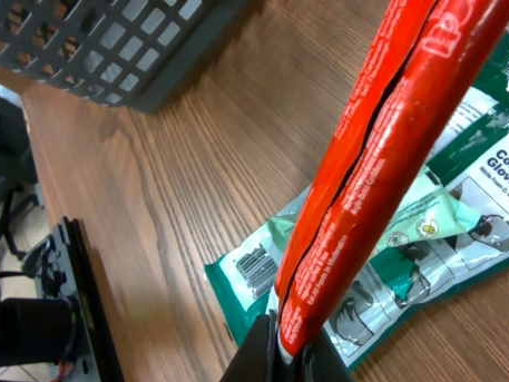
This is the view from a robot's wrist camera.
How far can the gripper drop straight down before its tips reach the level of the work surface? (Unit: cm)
17
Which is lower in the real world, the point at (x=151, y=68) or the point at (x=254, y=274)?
point at (x=254, y=274)
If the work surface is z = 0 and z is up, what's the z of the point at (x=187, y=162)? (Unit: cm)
0
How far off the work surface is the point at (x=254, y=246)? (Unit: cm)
2
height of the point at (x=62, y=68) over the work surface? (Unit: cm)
11
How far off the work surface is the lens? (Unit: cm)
26
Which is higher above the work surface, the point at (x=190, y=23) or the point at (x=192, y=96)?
point at (x=190, y=23)
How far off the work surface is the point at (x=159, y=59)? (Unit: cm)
4
